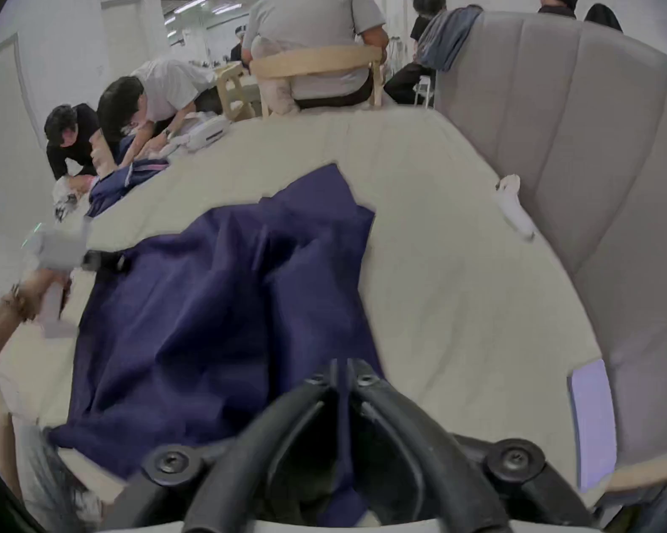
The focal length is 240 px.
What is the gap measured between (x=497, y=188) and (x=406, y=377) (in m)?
0.383

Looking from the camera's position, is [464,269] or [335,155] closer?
[464,269]

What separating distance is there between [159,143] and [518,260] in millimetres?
1212

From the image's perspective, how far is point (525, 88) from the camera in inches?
10.08

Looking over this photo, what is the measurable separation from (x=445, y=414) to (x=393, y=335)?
4.13 inches

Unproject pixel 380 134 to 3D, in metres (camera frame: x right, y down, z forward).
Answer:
(0.127, -0.359, 0.582)

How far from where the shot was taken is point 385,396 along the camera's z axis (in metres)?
0.074

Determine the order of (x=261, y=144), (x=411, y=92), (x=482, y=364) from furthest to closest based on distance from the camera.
(x=411, y=92), (x=261, y=144), (x=482, y=364)

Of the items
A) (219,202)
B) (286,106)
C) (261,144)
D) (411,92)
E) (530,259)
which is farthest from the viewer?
(411,92)

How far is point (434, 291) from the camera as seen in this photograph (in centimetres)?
28.6

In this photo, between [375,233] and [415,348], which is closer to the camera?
[415,348]

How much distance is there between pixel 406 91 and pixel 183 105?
163.8 centimetres

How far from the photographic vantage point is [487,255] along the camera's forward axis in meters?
0.309

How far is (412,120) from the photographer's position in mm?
653

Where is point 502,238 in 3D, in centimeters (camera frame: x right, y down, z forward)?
(27.2, -4.3, 32.4)

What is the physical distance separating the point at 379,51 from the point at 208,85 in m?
0.863

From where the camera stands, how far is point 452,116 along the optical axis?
0.590 metres

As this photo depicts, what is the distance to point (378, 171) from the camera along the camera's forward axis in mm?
461

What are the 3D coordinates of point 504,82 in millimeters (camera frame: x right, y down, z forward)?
(347, -376, 307)

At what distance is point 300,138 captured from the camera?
61.0 centimetres

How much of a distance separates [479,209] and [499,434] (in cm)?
35.4

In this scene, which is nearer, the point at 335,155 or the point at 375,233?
the point at 375,233

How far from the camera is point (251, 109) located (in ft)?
4.145
